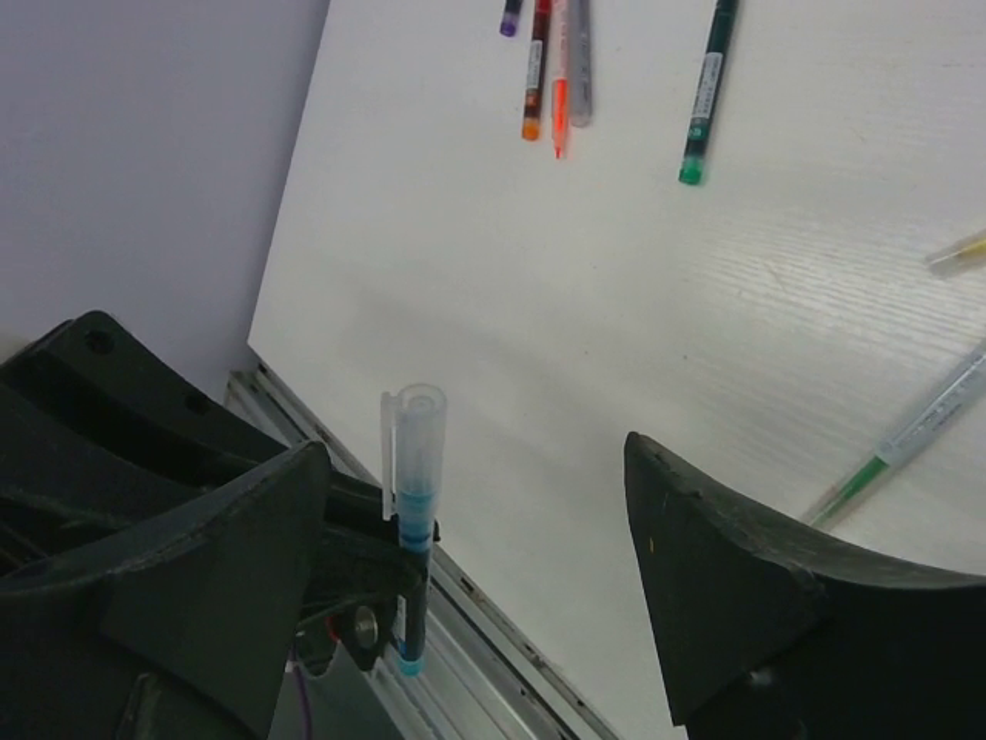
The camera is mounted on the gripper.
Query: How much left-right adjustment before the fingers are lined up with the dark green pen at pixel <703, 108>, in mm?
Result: 102mm right.
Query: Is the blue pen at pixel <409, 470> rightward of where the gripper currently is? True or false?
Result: False.
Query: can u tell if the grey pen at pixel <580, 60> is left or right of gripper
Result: Right.
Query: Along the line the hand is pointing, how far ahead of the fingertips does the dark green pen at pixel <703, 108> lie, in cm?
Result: 19.3cm.
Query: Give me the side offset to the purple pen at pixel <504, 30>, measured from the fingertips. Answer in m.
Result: 0.013m right.
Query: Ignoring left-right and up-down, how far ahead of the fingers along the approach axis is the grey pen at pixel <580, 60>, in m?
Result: 0.272m.
